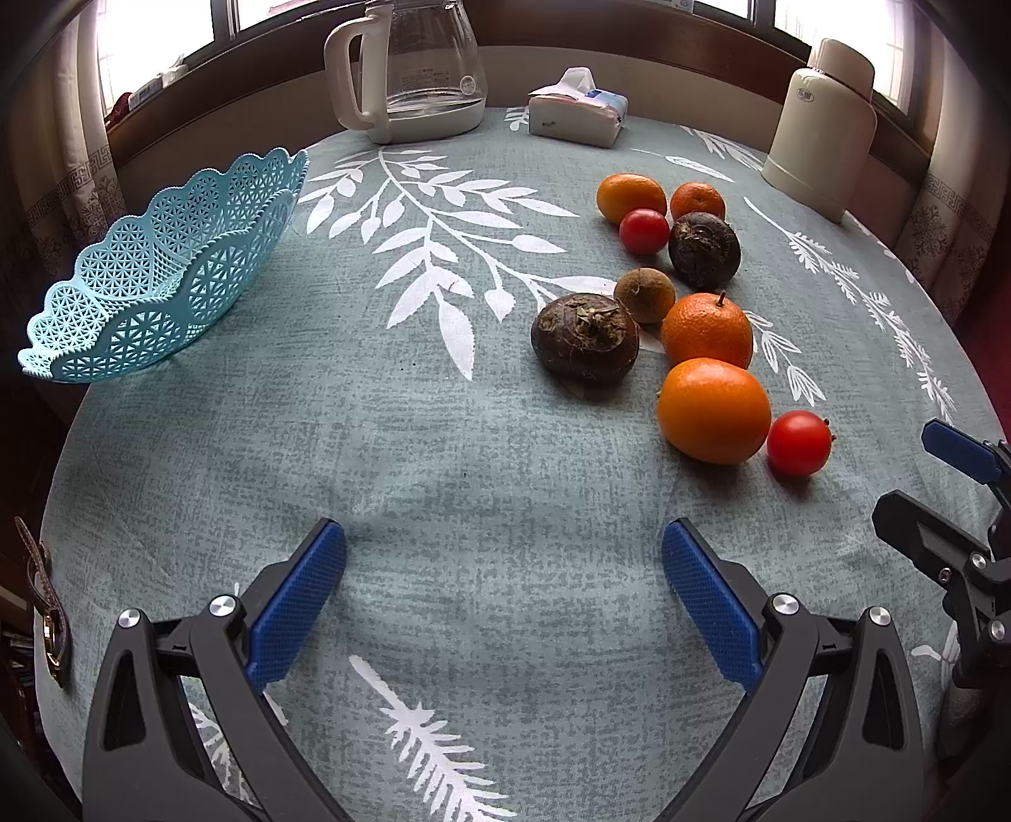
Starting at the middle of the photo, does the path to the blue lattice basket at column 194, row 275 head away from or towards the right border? Away from
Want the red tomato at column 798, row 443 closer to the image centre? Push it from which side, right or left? Right
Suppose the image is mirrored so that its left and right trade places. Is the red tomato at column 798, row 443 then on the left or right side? Left
